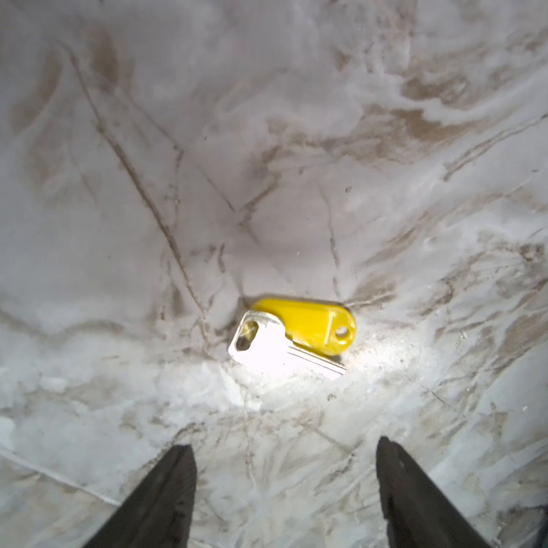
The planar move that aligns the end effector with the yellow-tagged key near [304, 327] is 7 mm right and 13 mm up.
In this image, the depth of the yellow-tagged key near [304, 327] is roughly 132 mm.
